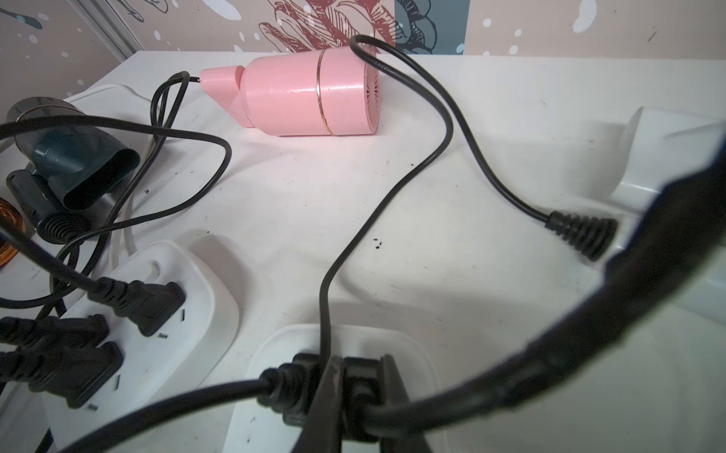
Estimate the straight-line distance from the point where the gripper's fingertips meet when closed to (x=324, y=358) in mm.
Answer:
26

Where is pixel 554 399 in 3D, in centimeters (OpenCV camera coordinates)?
(9.6, 8.2, 12.6)

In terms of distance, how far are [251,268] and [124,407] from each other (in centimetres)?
9.2

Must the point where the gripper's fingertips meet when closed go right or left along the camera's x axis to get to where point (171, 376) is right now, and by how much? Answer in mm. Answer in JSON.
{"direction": "left", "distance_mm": 102}

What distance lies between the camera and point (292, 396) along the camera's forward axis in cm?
8.8

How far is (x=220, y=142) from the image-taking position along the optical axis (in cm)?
19.9

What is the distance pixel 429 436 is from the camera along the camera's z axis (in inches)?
4.56

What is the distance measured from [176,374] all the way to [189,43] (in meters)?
0.546

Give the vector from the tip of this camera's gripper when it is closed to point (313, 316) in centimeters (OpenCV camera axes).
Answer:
(-3.2, 0.6, 7.2)

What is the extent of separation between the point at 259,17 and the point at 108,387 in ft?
1.463

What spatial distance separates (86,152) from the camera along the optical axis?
0.766ft

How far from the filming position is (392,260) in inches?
6.99

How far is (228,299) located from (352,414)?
0.128m

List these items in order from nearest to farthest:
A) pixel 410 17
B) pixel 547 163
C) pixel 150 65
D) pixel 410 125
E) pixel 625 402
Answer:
1. pixel 625 402
2. pixel 547 163
3. pixel 410 125
4. pixel 410 17
5. pixel 150 65

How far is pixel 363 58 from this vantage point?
0.187 m

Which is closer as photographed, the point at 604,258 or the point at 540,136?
the point at 604,258

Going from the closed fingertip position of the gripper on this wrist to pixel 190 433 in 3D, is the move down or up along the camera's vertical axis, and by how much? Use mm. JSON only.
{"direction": "down", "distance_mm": 61}

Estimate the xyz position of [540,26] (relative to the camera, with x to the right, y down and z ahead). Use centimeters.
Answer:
(19.5, -20.0, 27.5)

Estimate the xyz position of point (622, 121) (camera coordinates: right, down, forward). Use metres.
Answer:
(0.212, -0.077, 0.206)

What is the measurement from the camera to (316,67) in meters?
0.205

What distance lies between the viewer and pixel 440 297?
0.160 meters

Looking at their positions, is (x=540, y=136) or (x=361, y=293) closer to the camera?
(x=361, y=293)

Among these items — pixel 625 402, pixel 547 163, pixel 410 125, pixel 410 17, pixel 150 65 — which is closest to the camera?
pixel 625 402

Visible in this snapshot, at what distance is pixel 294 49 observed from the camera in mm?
400

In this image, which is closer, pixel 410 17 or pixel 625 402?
pixel 625 402

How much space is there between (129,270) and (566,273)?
0.285m

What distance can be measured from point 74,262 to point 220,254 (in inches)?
4.77
